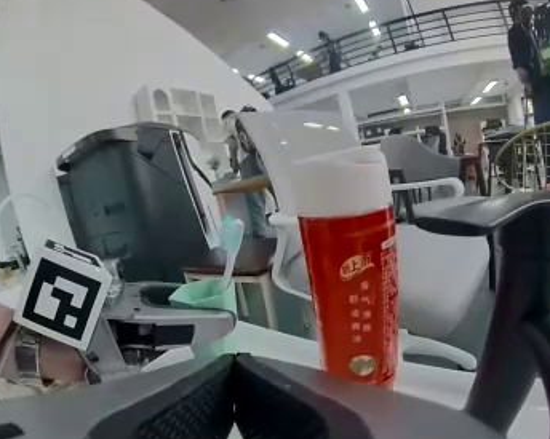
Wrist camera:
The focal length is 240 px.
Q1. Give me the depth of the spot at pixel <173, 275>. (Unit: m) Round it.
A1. The spot at pixel <173, 275> sits about 0.96 meters away.

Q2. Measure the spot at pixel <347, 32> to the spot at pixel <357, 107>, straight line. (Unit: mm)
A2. ~1840 millimeters

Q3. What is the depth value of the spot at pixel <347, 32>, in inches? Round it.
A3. That's 198 inches.

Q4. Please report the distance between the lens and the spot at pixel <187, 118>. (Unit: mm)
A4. 2413 millimeters or so.

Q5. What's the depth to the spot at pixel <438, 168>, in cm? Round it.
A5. Its depth is about 116 centimeters.

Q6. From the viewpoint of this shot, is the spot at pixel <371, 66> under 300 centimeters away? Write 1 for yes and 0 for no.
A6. 0

